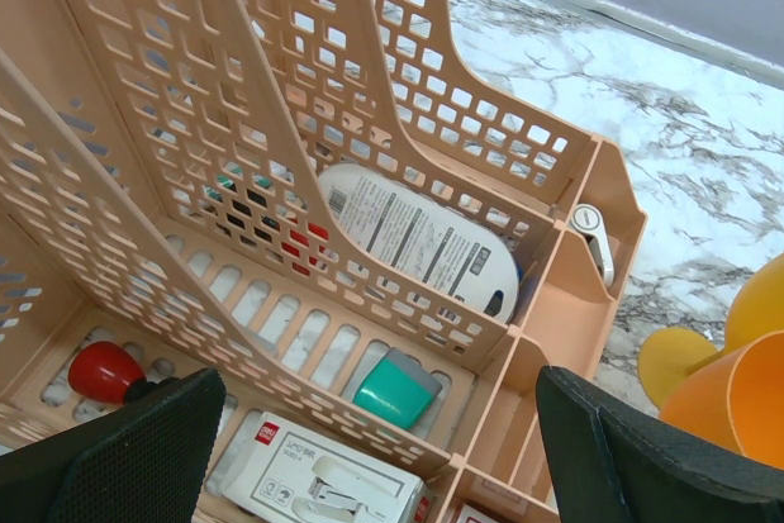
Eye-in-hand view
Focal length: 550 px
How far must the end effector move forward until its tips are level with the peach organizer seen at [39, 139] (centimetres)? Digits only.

6.7

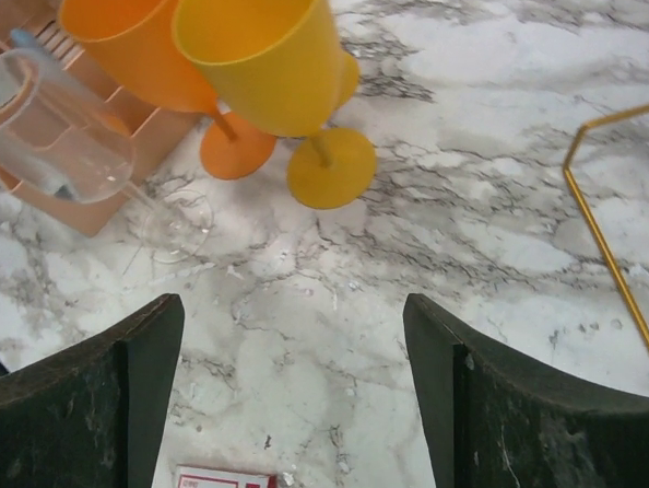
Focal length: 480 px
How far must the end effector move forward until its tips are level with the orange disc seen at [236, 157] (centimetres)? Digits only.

24.5

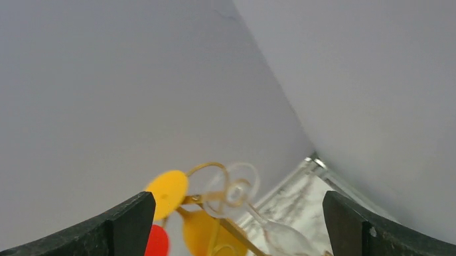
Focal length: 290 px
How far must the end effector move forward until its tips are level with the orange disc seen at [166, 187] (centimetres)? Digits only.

13.0

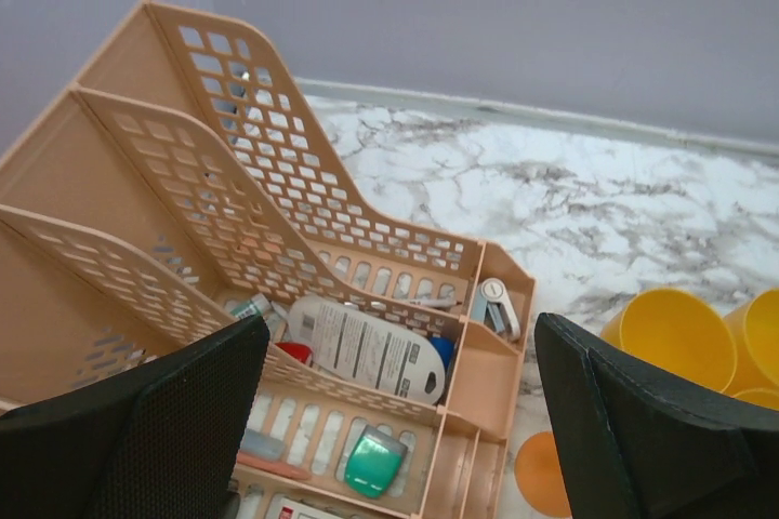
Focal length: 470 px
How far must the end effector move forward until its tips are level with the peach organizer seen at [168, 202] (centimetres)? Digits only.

18.4

